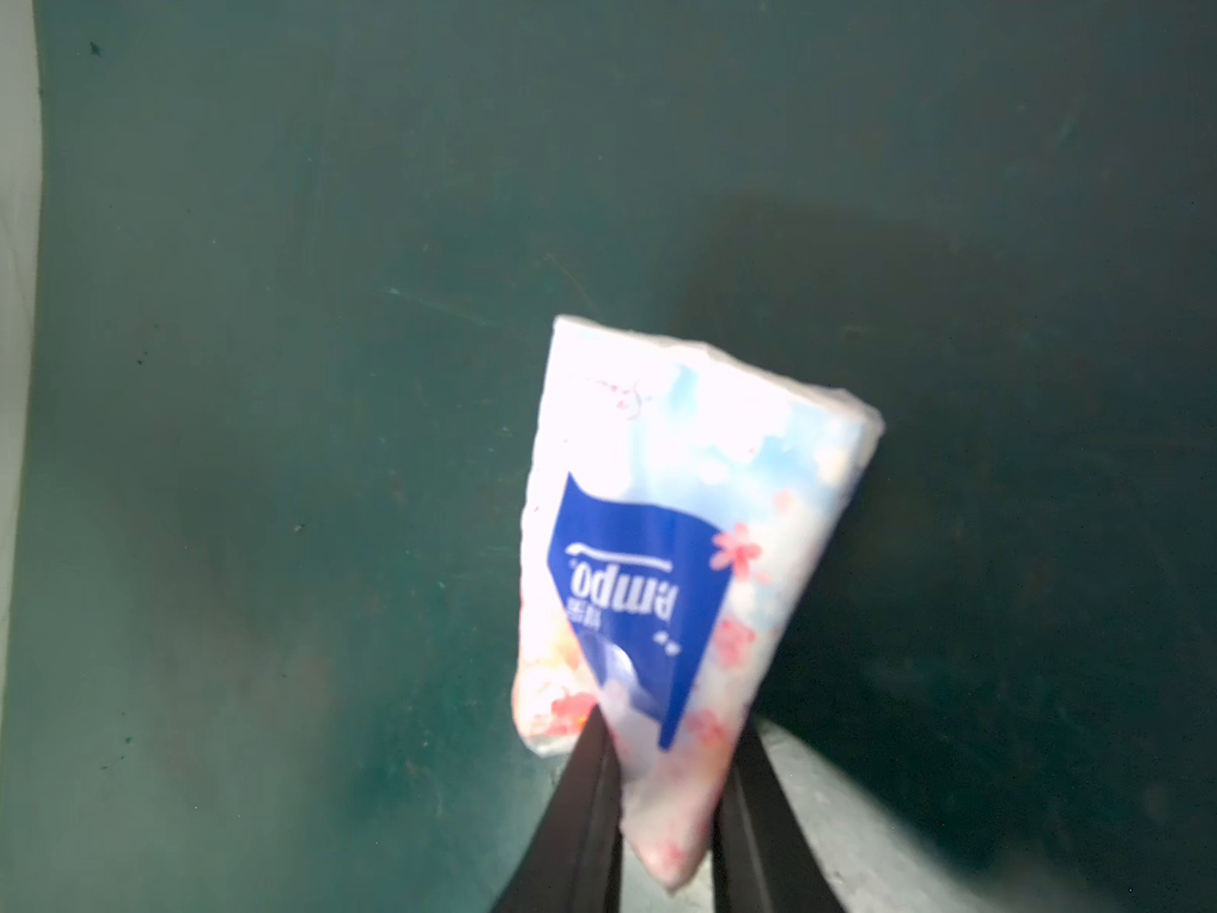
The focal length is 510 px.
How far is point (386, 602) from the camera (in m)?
0.170
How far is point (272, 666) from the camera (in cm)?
20.4
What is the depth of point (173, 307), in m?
0.261
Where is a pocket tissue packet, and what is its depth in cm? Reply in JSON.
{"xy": [698, 461], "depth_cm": 7.6}
